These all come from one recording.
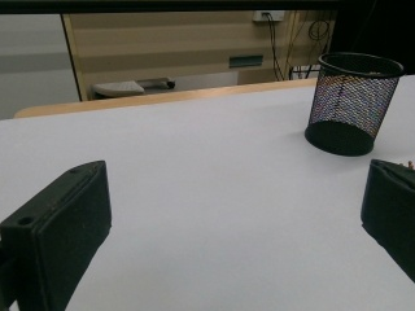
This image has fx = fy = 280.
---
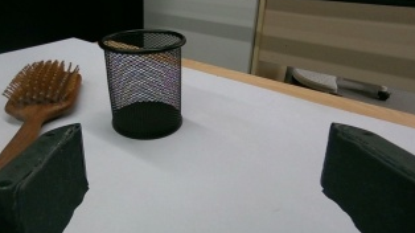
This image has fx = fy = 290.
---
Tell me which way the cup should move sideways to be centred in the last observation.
Right
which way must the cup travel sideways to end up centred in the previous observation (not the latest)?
Left
